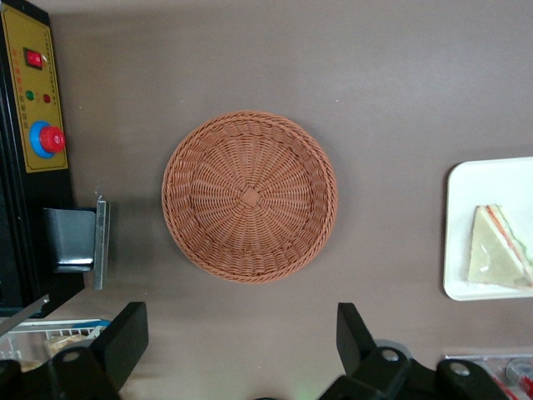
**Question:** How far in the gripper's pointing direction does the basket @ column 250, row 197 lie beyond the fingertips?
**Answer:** About 418 mm, forward only.

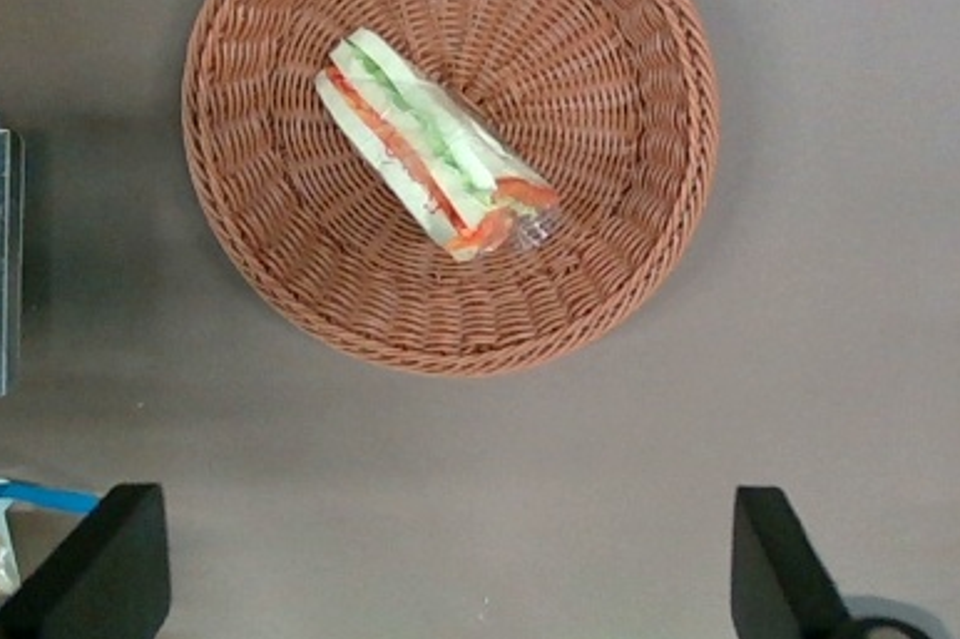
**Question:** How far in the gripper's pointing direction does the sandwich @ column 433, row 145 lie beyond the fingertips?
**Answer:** About 334 mm, forward only.

